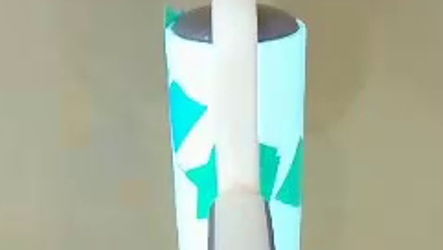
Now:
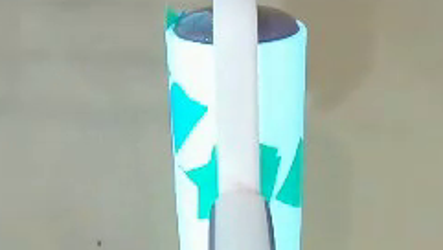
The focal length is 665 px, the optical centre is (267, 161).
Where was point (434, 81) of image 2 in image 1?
[433, 94]
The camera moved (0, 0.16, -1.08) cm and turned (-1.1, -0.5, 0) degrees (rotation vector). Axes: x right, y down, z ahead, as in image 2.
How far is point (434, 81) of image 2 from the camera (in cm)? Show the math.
Same point in image 1: (433, 94)
Lens distortion: too large to triangulate
Estimated depth: about 34.8 cm
